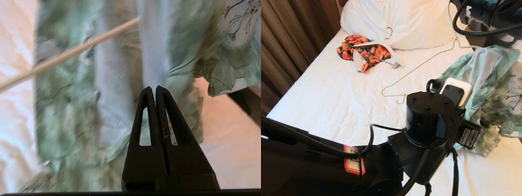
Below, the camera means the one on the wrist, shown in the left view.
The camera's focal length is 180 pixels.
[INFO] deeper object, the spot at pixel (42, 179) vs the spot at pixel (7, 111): spot at pixel (7, 111)
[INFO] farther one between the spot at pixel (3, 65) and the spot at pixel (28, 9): spot at pixel (28, 9)
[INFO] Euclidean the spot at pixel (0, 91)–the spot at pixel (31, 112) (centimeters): 9
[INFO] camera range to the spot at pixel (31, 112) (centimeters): 36
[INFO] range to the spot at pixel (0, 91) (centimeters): 39
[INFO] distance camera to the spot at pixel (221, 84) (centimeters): 21
